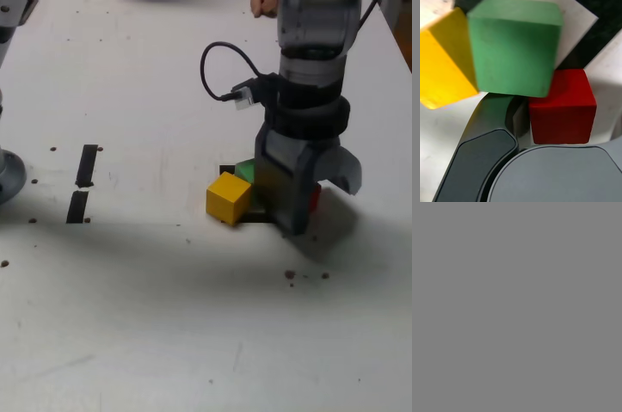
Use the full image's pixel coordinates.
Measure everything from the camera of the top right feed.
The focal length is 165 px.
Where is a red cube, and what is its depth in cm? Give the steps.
Location: (562, 107)
Edges: (529, 107), (596, 106)
Size in pixels = sqrt((596 - 529)**2 + (107 - 106)**2) = 67 px
Physical size ~ 3.8 cm
Distance from the camera = focal length * physical size / size in pixels = 165 * 3.8 / 67 = 9.4 cm
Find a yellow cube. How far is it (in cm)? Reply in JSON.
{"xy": [430, 63], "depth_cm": 7.9}
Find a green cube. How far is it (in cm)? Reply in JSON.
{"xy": [512, 46], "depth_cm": 7.2}
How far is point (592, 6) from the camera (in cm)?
9.3
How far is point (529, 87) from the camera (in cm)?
8.6
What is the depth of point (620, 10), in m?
0.093
